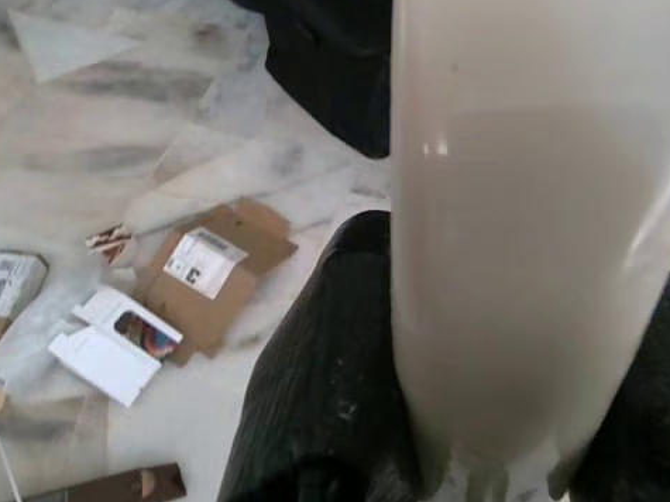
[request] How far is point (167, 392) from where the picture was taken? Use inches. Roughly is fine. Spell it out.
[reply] thirty-one inches
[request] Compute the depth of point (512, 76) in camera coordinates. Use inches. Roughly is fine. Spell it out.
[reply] three inches
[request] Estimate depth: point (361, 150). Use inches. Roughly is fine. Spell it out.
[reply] thirty-eight inches
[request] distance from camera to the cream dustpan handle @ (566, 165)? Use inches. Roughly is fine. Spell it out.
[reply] three inches
